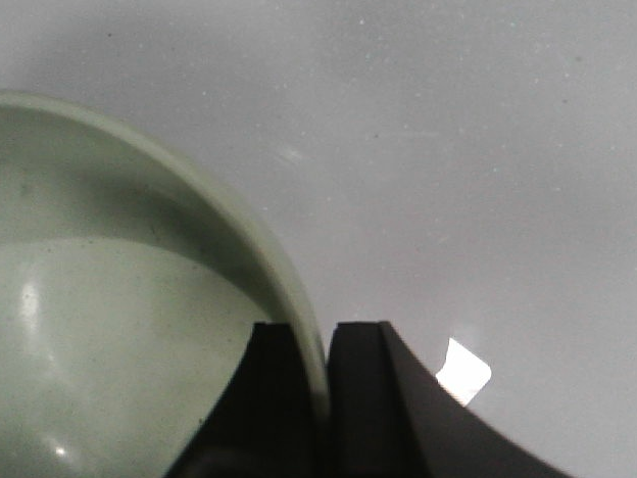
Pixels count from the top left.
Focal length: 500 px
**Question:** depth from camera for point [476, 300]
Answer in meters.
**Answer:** 0.158m

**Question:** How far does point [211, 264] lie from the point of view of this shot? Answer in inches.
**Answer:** 5.6in

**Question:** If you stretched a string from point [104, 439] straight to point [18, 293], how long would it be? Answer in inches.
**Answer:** 1.9in

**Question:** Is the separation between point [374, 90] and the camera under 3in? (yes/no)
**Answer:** No

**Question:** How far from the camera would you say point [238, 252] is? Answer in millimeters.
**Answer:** 140mm

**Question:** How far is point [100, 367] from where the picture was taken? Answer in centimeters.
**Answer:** 14.5cm

